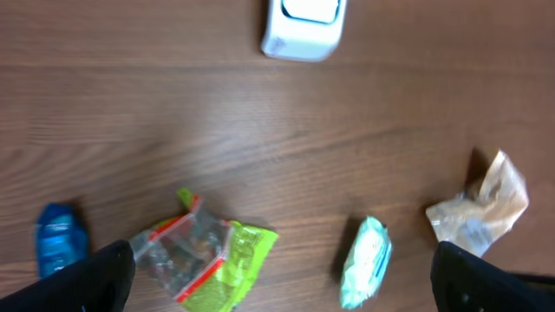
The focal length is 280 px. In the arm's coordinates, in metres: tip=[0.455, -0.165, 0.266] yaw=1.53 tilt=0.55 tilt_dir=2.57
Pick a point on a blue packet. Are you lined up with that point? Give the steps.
Blue packet: at (61, 234)
Spot straight below the gripper: (212, 183)
Error right in the image ≈ -0.149 m
Error up in the image ≈ -0.045 m
Image right, in the arm's axes = (cos(yaw), sin(yaw)) = (cos(1.53), sin(1.53)) = (0.041, 0.999)
Image up, in the arm's axes = (-sin(yaw), cos(yaw)) = (-0.999, 0.041)
Move = error right × image right + error up × image up = -0.149 × (0.041, 0.999) + (-0.045) × (-0.999, 0.041) = (0.039, -0.151) m
New position = tip + move = (0.455, -0.165) + (0.039, -0.151) = (0.494, -0.316) m
Distance to move = √(0.039² + (-0.151)²) = 0.156 m
Lined up (within 0.02 m)? 0.156 ≥ 0.02, so no
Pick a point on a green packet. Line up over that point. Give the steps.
Green packet: at (201, 252)
Spot straight below the gripper: (212, 183)
Error right in the image ≈ -0.014 m
Error up in the image ≈ -0.073 m
Image right, in the arm's axes = (cos(yaw), sin(yaw)) = (cos(1.53), sin(1.53)) = (0.041, 0.999)
Image up, in the arm's axes = (-sin(yaw), cos(yaw)) = (-0.999, 0.041)
Move = error right × image right + error up × image up = -0.014 × (0.041, 0.999) + (-0.073) × (-0.999, 0.041) = (0.072, -0.017) m
New position = tip + move = (0.455, -0.165) + (0.072, -0.017) = (0.527, -0.182) m
Distance to move = √(0.072² + (-0.017)²) = 0.074 m
Lined up to begin with (within 0.02 m)? 0.074 ≥ 0.02, so no
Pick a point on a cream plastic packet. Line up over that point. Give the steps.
Cream plastic packet: at (473, 217)
Spot straight below the gripper: (212, 183)
Error right in the image ≈ 0.373 m
Error up in the image ≈ -0.052 m
Image right, in the arm's axes = (cos(yaw), sin(yaw)) = (cos(1.53), sin(1.53)) = (0.041, 0.999)
Image up, in the arm's axes = (-sin(yaw), cos(yaw)) = (-0.999, 0.041)
Move = error right × image right + error up × image up = 0.373 × (0.041, 0.999) + (-0.052) × (-0.999, 0.041) = (0.067, 0.370) m
New position = tip + move = (0.455, -0.165) + (0.067, 0.370) = (0.522, 0.205) m
Distance to move = √(0.067² + 0.370²) = 0.376 m
Lined up to begin with (within 0.02 m)? 0.376 ≥ 0.02, so no
